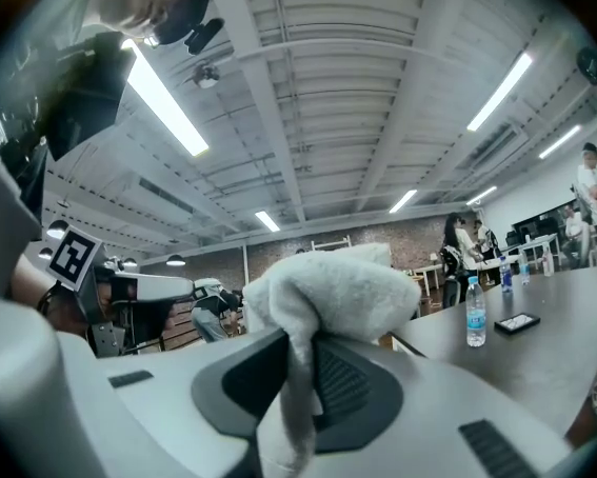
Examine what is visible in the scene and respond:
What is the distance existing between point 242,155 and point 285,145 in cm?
85.5

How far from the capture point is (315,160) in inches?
107.61

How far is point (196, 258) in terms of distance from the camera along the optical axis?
514.3 cm

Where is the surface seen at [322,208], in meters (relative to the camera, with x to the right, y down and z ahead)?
(0.726, -0.911, 4.732)

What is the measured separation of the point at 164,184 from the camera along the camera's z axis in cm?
210.4

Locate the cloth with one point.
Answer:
[334, 291]

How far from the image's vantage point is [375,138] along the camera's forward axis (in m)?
2.271

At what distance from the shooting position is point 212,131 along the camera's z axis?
1.781 m

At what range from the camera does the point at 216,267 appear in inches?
196.16

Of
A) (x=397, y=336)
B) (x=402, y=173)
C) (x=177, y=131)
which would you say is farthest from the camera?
(x=402, y=173)

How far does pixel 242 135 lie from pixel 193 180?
1.415m

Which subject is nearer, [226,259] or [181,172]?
[181,172]

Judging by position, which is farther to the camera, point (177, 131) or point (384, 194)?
point (384, 194)

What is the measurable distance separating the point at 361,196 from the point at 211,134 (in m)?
3.115

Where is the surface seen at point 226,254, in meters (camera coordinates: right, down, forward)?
(-2.395, 0.492, 5.058)

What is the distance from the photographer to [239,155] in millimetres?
2328

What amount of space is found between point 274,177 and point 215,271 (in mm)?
3766

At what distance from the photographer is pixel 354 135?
2.213 meters
